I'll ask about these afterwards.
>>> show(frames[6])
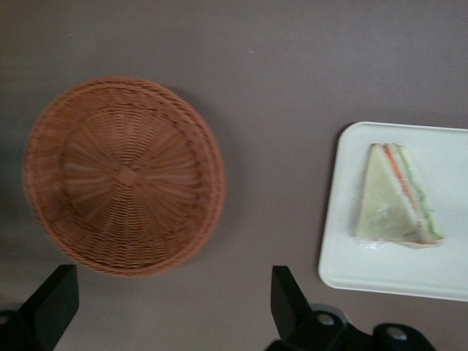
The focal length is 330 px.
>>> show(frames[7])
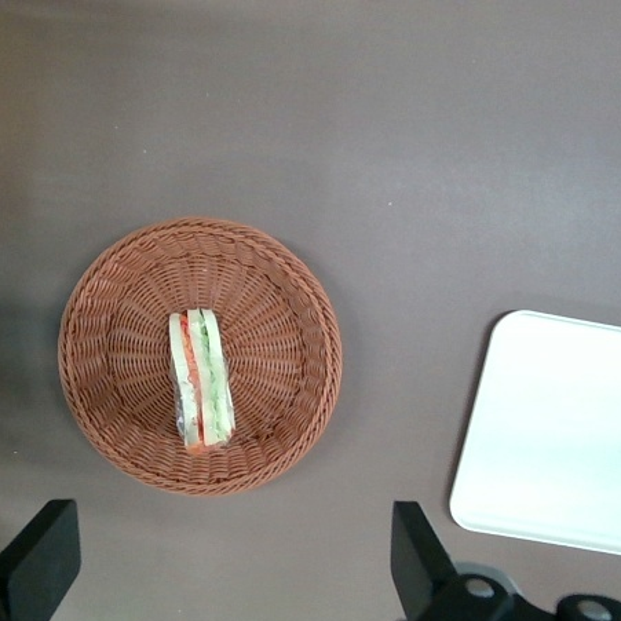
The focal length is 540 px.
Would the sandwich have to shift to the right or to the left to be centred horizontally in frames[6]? left
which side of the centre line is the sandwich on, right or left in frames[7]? left
